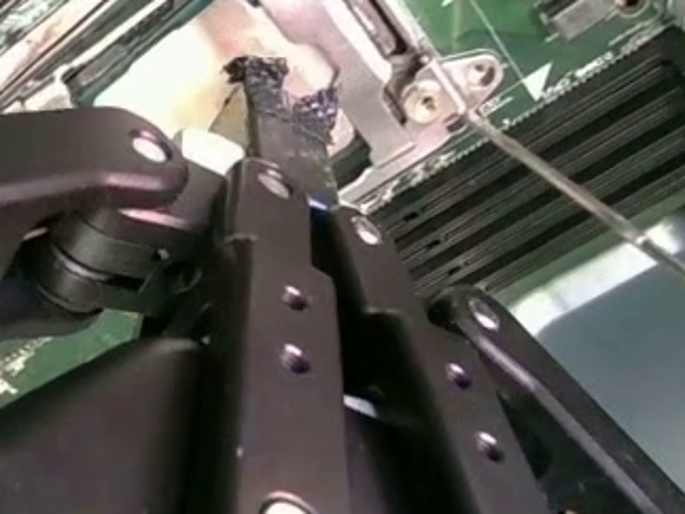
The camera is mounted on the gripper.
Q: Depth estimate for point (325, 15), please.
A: 0.160 meters
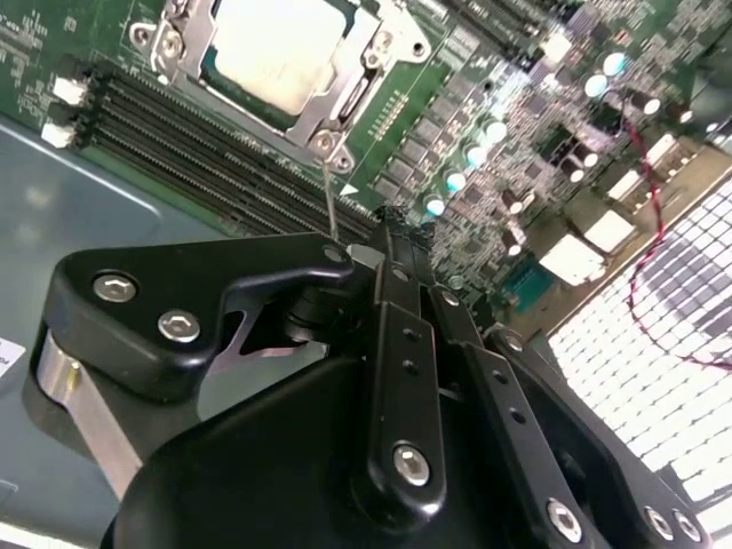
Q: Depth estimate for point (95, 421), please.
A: 0.070 meters
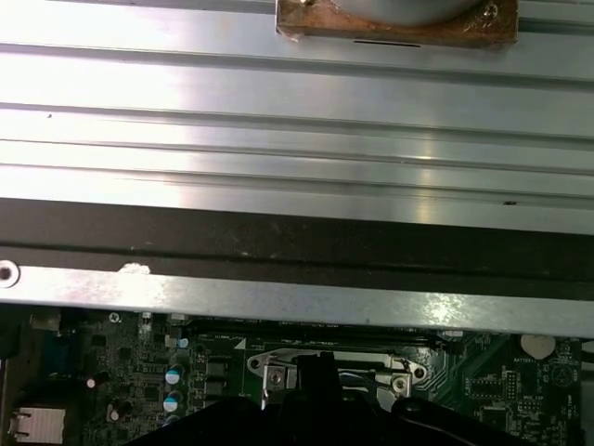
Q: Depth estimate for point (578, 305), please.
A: 0.065 meters
